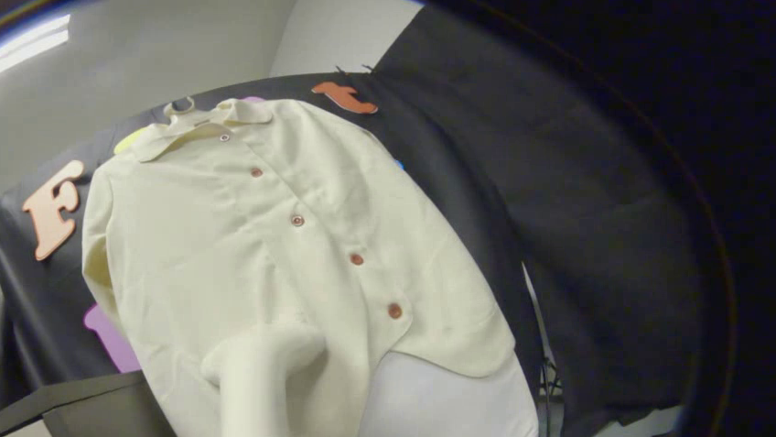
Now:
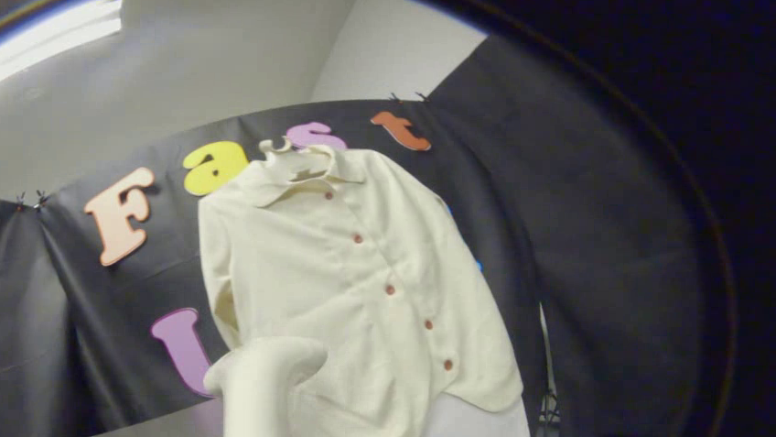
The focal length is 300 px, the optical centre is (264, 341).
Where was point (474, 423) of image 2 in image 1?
[448, 393]
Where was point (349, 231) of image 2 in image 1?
[245, 166]
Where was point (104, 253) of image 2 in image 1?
[38, 247]
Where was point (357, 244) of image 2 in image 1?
[255, 177]
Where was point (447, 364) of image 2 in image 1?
[393, 310]
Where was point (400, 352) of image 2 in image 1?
[318, 297]
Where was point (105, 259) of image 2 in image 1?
[39, 254]
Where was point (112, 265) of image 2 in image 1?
[45, 258]
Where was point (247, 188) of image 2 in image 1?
[138, 148]
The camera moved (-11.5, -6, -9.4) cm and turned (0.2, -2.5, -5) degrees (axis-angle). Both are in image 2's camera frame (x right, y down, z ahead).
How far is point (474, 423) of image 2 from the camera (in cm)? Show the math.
Same point in image 1: (448, 393)
Lens distortion: too large to triangulate
Depth by eye ≈ 35.4 cm
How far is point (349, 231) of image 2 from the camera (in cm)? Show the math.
Same point in image 1: (245, 166)
Lens distortion: too large to triangulate
Depth by eye ≈ 41.0 cm
